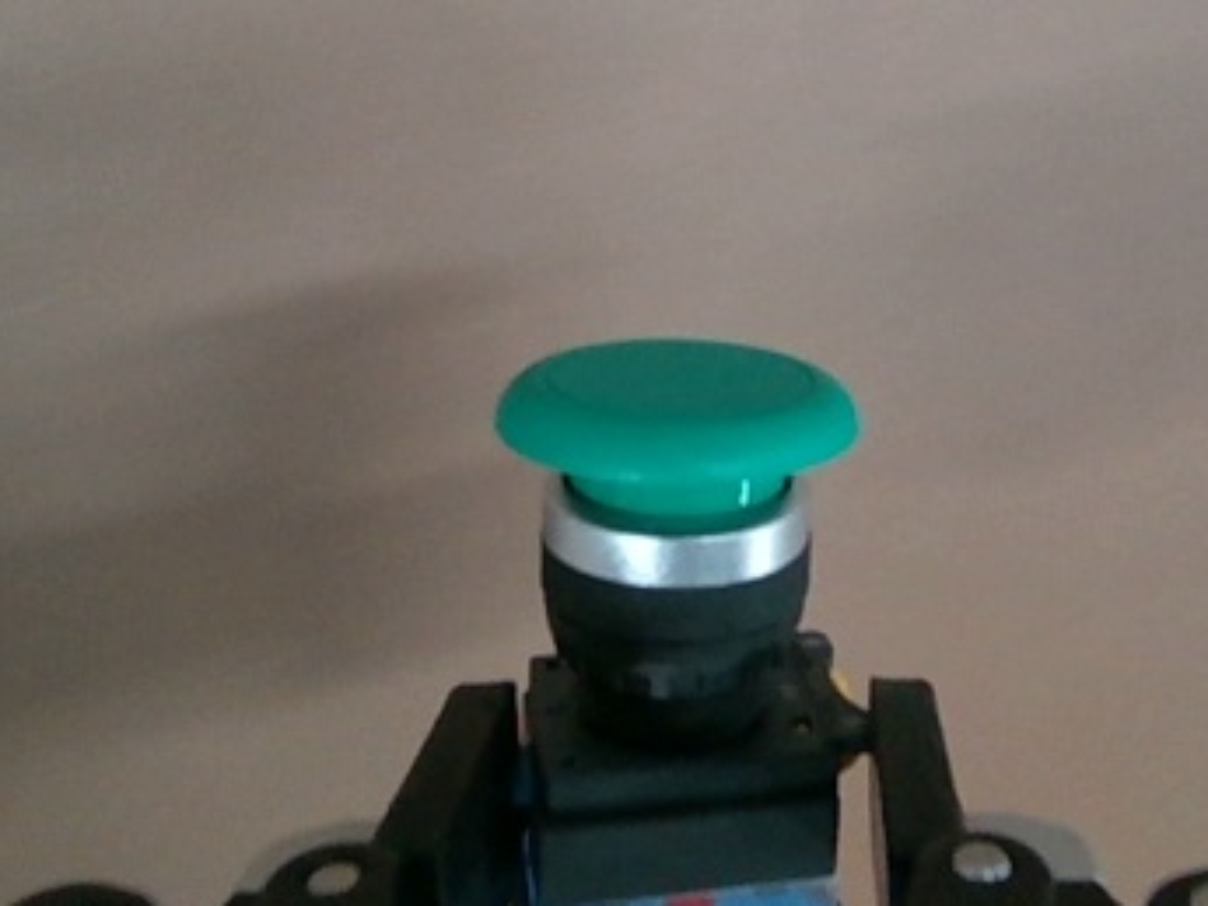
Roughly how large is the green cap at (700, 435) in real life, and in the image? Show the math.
True size ~ 3.7 cm
Edges: (502, 435), (856, 435)
Size in the image = 856 - 502 = 354 px
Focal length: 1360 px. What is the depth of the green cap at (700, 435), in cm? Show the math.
Distance from the camera = focal length * true size / size in the image = 1360 * 3.7 / 354 = 14.2 cm
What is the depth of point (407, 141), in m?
0.256
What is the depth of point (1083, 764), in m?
0.330
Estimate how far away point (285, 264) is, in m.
0.257
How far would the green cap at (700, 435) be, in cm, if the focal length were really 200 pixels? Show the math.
Distance from the camera = focal length * true size / size in the image = 200 * 3.7 / 354 = 2.1 cm
